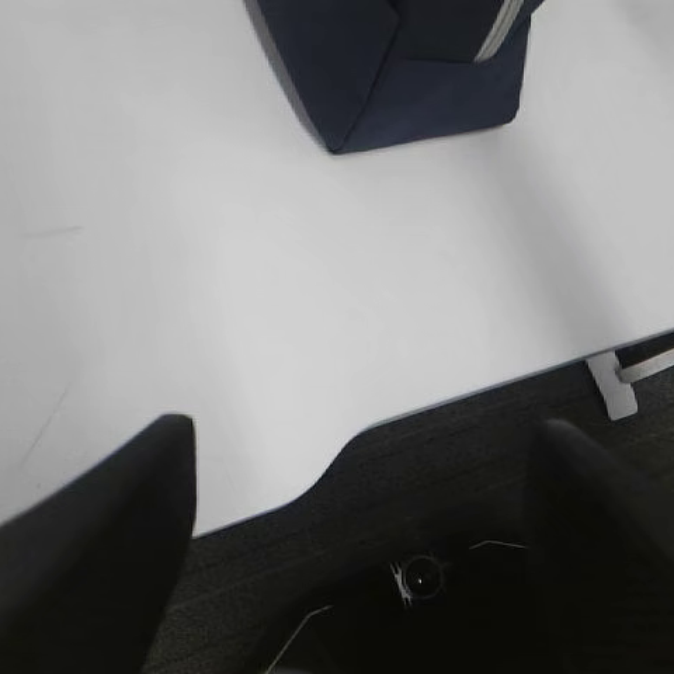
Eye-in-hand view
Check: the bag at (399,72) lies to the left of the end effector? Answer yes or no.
no
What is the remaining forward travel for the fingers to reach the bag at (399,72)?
Approx. 0.29 m.
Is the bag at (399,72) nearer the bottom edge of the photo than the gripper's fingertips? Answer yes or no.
No.
